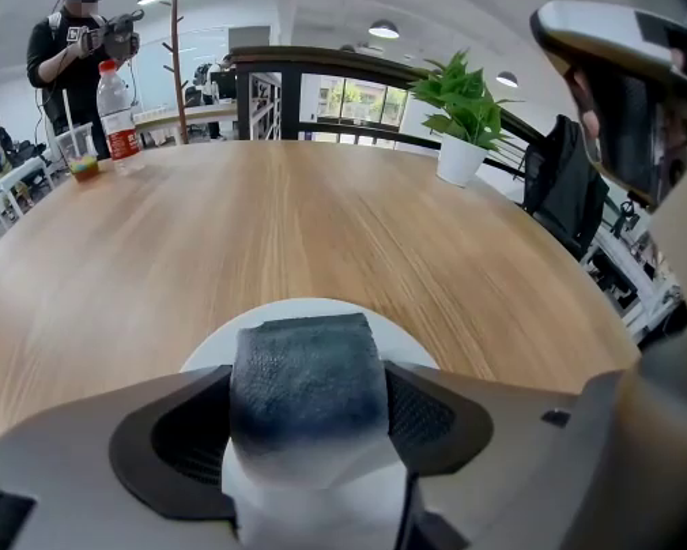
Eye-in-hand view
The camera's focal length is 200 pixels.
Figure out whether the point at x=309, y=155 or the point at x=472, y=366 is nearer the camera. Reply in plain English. Pretty sure it's the point at x=472, y=366.
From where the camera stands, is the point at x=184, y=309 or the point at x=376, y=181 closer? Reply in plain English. The point at x=184, y=309 is nearer the lens.
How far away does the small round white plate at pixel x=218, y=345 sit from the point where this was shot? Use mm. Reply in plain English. The depth is 100 mm.
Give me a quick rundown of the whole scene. A gripper is holding a dark grey-blue, soft-looking item over a white round dish on a wooden table. A leafy plant, a bottle with a red cap and a clear cup with a straw are also on the table. Behind it is a bright office-like room with a person standing at the left holding a device.
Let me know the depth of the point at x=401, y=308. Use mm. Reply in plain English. Estimated at 157 mm.
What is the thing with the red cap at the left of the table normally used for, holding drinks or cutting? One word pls Drinks
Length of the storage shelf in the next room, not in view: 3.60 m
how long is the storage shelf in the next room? 3.60 m
